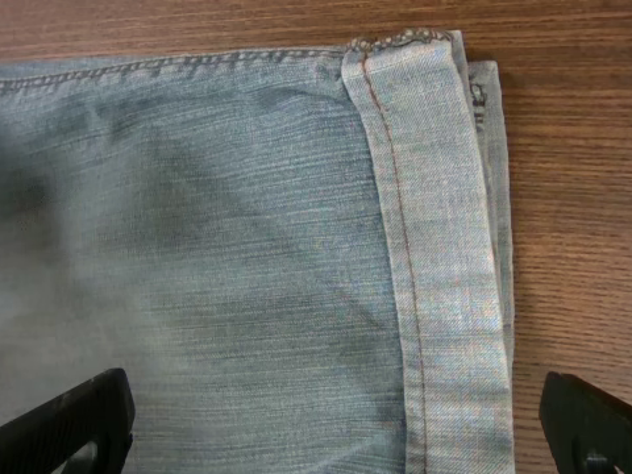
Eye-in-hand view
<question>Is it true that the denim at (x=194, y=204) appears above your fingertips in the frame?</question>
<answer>yes</answer>
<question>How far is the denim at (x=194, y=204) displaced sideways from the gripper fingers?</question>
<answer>left by 6.2 centimetres</answer>
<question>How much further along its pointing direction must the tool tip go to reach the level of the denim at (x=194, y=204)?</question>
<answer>9.0 centimetres</answer>
